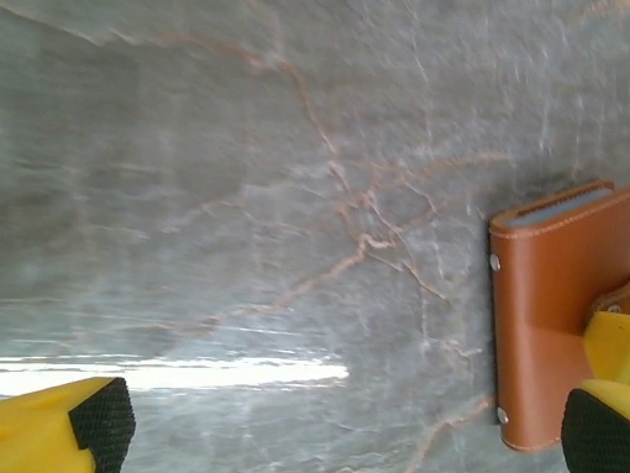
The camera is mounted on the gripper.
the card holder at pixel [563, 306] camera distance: 19.3 cm
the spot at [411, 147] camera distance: 16.4 cm
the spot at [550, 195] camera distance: 19.8 cm
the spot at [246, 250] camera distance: 14.9 cm
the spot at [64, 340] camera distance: 13.4 cm
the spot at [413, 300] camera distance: 18.1 cm
